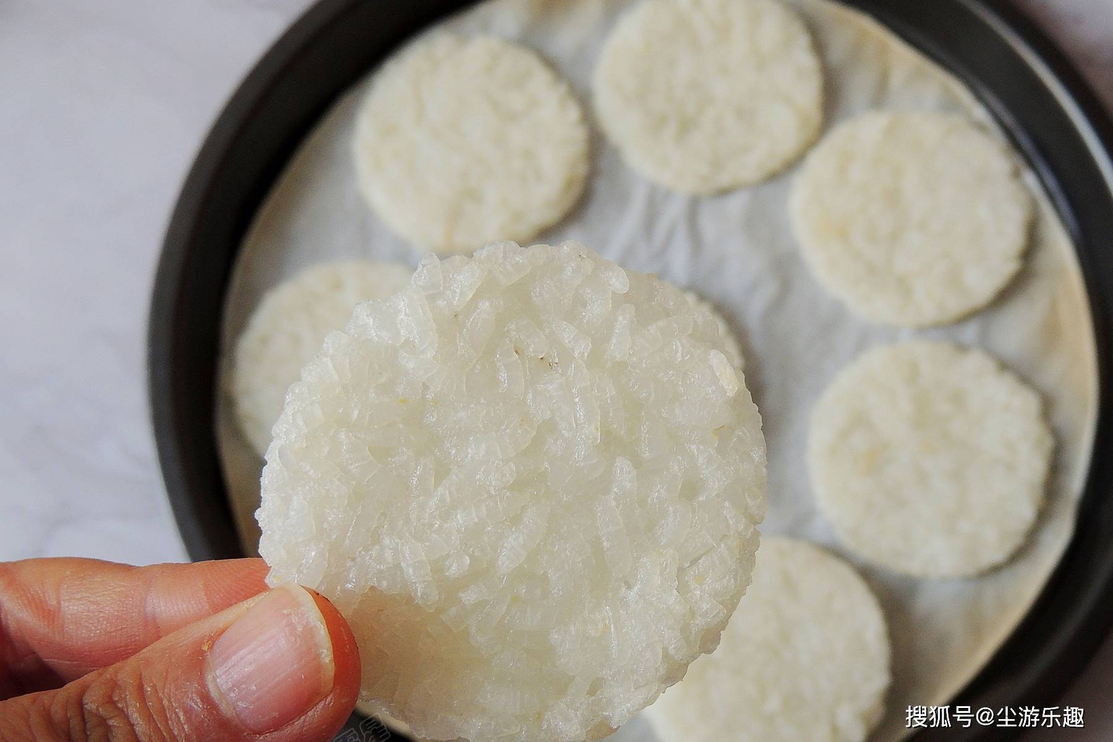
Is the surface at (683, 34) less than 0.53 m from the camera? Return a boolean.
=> true
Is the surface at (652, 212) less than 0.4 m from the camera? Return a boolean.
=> true
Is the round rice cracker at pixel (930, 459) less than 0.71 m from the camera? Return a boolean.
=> true
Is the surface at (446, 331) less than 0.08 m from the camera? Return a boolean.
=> false
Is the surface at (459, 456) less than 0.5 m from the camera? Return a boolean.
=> true
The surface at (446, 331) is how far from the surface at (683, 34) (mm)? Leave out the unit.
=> 144
